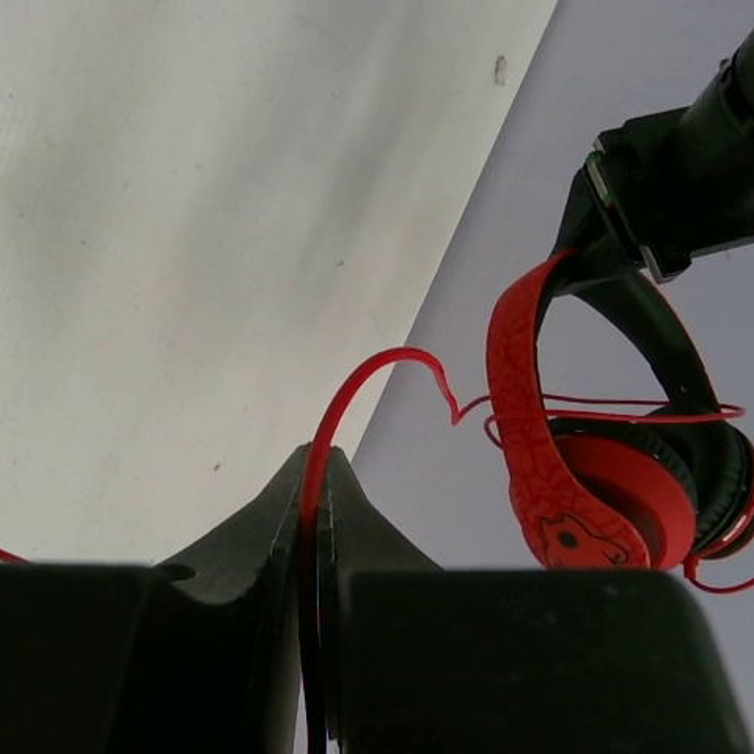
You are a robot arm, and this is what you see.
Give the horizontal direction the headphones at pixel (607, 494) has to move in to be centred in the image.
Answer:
left
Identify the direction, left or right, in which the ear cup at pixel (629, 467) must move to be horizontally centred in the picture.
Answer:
left
